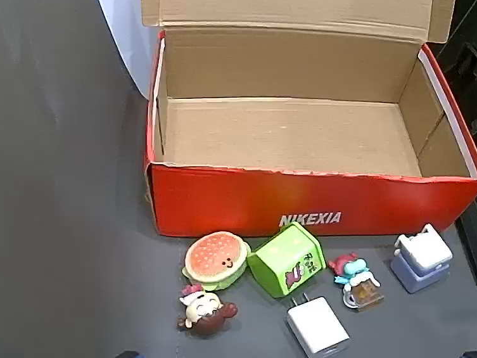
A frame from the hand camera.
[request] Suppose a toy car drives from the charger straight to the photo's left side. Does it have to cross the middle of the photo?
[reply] Yes.
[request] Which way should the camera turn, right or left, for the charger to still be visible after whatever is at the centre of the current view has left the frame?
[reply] Right.
